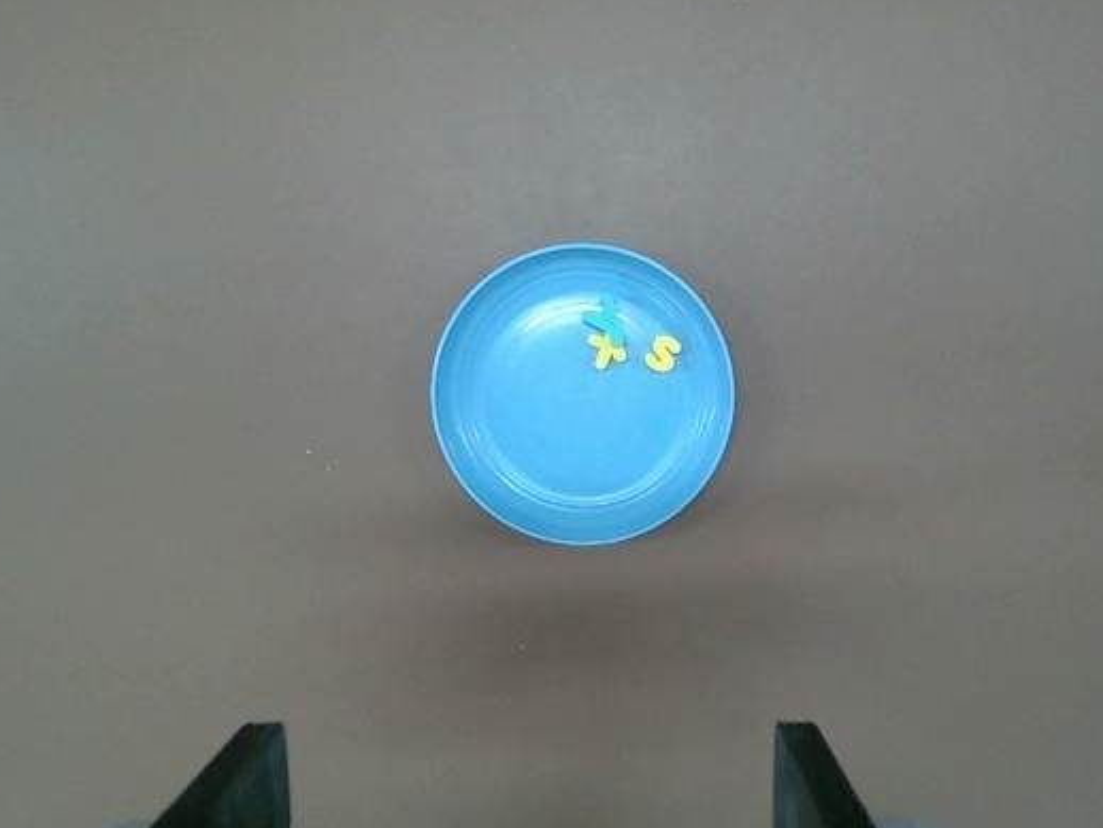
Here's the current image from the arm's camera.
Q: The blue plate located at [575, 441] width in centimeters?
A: Best guess: 19.5 cm.
